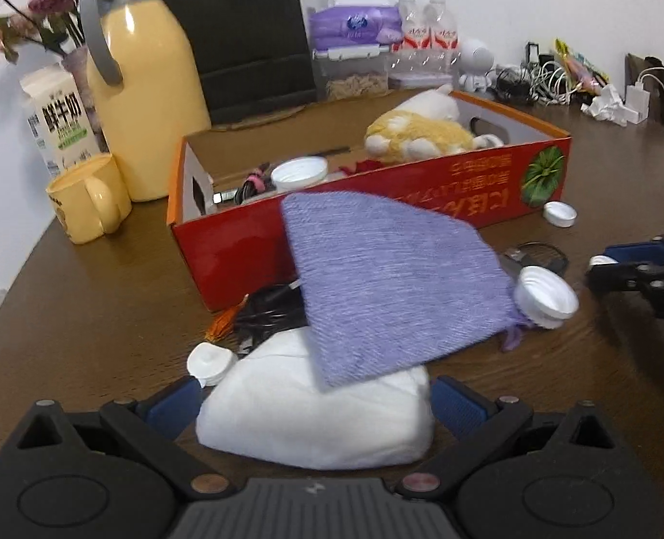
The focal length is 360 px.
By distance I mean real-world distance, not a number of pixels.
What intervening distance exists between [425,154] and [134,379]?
257 millimetres

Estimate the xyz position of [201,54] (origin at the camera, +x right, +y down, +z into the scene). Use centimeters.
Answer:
(-18.9, -32.5, 44.3)

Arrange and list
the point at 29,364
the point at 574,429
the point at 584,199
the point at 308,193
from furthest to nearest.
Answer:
1. the point at 584,199
2. the point at 29,364
3. the point at 308,193
4. the point at 574,429

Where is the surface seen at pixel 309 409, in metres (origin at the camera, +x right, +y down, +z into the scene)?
(-0.010, 0.065, 0.158)

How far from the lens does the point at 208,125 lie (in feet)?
1.394

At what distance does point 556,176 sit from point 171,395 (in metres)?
0.327

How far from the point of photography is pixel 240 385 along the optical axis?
0.170m

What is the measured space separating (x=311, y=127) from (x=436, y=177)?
0.228 metres

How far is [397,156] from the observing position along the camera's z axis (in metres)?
0.288

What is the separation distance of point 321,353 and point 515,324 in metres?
0.114

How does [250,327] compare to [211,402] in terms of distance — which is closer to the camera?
[211,402]

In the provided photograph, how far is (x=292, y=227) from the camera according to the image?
174 mm

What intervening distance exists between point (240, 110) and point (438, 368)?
0.485 meters

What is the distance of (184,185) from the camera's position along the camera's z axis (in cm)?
25.6

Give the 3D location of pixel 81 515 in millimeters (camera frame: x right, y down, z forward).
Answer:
(-41, 40, 38)

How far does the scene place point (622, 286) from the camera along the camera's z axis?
0.580 ft

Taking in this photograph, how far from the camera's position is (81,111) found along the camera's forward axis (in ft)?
1.282

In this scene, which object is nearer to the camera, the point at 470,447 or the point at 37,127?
the point at 470,447

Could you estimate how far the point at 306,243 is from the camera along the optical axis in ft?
0.561

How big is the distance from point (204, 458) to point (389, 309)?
11.7 cm

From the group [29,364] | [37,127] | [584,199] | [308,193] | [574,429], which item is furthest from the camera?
[37,127]

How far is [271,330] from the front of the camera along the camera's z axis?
7.71 inches

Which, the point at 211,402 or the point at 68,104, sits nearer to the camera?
the point at 211,402
